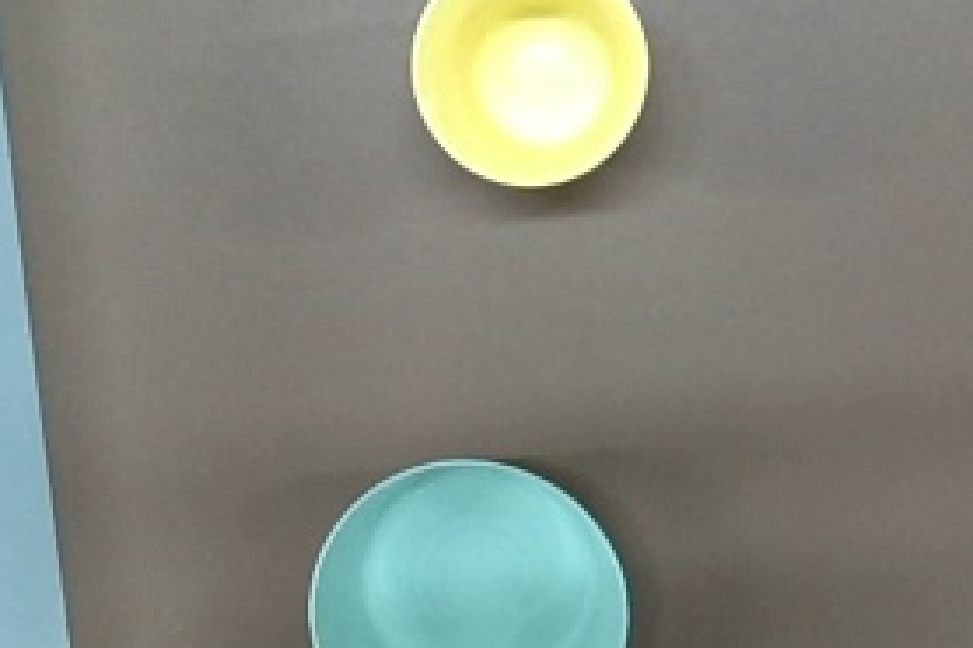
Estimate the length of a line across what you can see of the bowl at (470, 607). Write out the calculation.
Real size: about 12.5 cm
Edges: (309, 612), (628, 612)
Size in pixels = 628 - 309 = 319 px
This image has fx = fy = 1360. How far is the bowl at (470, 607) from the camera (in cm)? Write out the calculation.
Depth = focal length * real size / size in pixels = 1360 * 12.5 / 319 = 53.3 cm
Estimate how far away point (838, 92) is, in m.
0.520
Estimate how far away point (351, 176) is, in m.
0.527
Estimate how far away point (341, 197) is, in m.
0.528
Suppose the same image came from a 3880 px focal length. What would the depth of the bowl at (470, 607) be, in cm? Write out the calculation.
Depth = focal length * real size / size in pixels = 3880 * 12.5 / 319 = 152.0 cm
